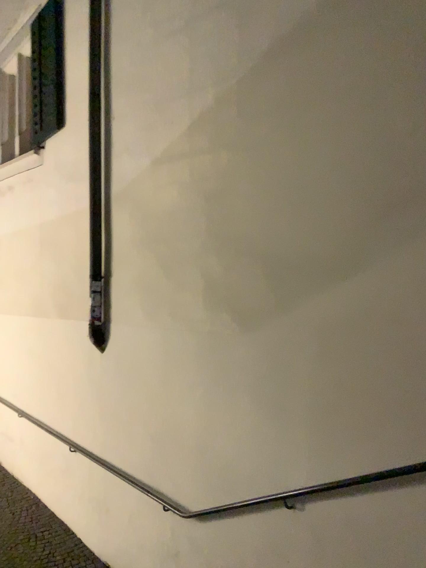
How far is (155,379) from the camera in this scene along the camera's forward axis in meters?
3.33

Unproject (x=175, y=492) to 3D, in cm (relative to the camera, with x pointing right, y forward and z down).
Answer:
(-25, 317, 144)

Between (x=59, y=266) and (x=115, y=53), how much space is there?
2060mm

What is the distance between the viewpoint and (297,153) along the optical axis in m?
2.32

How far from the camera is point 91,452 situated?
4.12 meters

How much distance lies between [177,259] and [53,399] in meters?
2.55

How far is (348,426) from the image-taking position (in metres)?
2.12

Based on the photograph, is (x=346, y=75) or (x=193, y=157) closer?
(x=346, y=75)

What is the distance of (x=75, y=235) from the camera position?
464 centimetres

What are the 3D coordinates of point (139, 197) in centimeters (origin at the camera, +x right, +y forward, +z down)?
(-53, 349, -59)

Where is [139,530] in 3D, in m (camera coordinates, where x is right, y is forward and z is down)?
(-0.53, 3.48, 1.86)

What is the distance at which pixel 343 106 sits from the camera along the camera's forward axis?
211cm

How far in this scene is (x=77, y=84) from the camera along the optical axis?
435 centimetres

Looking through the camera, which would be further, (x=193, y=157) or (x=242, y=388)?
(x=193, y=157)

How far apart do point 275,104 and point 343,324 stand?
1.16 metres

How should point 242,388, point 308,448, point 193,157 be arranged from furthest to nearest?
point 193,157, point 242,388, point 308,448

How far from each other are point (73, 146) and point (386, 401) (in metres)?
3.75

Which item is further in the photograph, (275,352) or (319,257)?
(275,352)

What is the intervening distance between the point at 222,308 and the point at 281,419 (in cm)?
71

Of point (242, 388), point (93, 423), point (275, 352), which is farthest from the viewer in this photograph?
point (93, 423)

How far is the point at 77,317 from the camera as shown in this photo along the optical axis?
455cm

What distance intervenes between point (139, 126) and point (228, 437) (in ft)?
7.36

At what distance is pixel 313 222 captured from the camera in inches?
89.5
